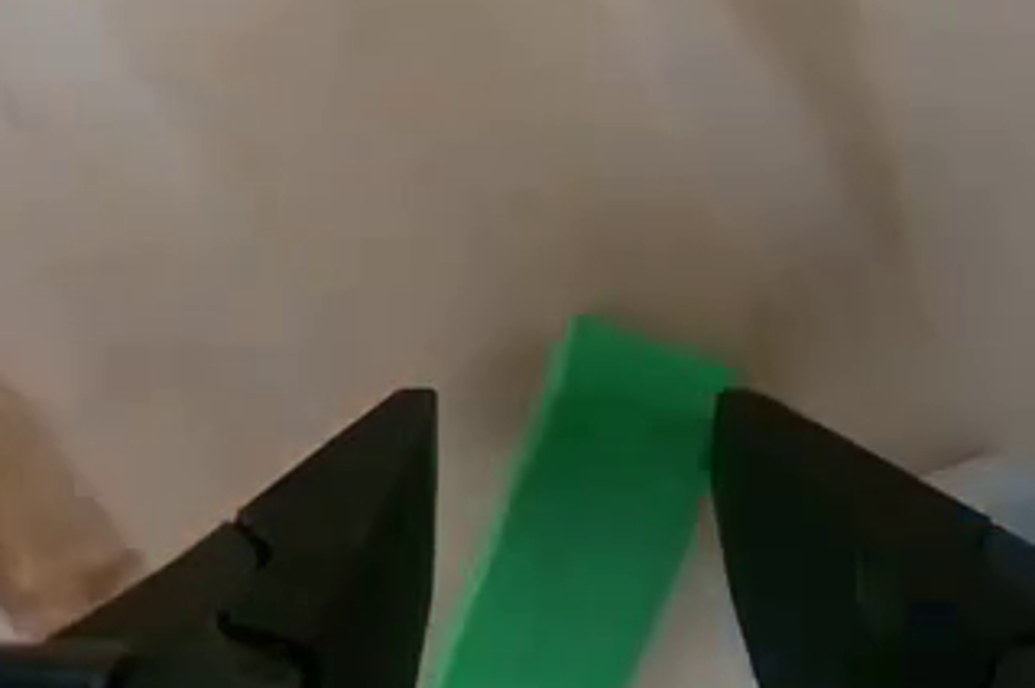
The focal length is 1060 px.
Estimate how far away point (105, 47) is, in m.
0.108
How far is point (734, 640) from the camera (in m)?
0.126
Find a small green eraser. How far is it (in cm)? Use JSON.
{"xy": [572, 550], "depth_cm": 11.9}
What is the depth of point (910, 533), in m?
0.073
